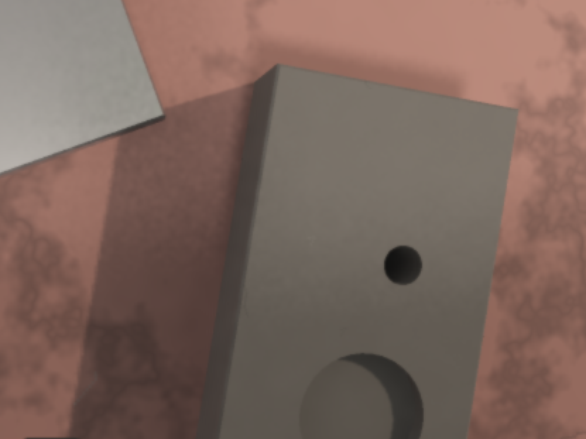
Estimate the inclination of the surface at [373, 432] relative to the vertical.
90 degrees
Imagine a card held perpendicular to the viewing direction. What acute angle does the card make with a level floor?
12 degrees
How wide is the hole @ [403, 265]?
0.3 inches
